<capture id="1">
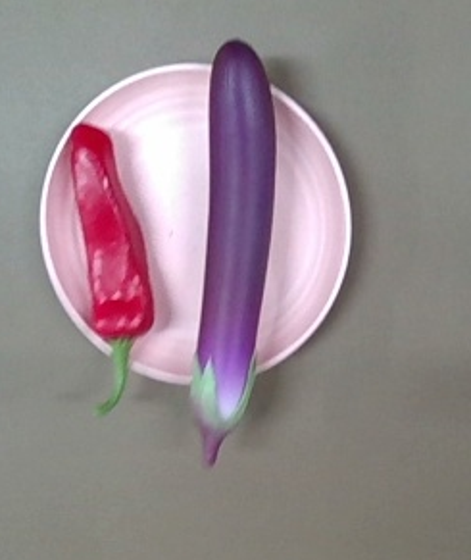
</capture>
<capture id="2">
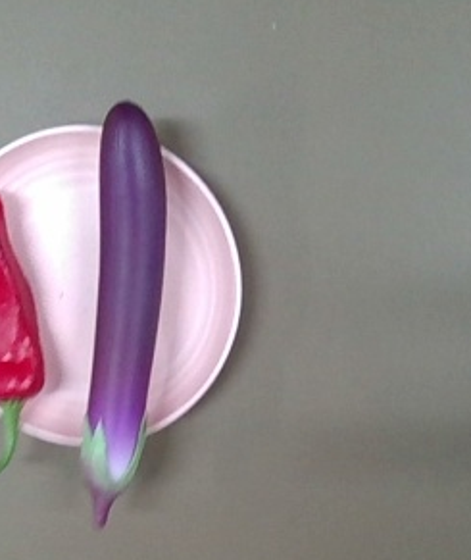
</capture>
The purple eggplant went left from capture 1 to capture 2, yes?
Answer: yes
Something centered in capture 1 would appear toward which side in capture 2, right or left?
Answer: left
